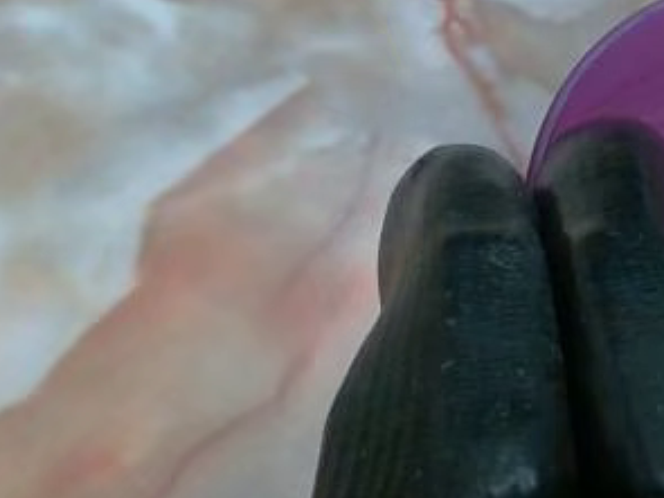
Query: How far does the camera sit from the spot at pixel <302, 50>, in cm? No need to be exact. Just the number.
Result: 24
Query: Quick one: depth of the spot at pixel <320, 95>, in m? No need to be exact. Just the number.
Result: 0.23
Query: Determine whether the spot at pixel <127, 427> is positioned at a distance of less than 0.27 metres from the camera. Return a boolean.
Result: True
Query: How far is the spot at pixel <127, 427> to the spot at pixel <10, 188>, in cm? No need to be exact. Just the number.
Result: 6
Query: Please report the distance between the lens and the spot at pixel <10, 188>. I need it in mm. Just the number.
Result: 206
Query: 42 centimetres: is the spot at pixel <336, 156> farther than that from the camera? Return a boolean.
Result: False
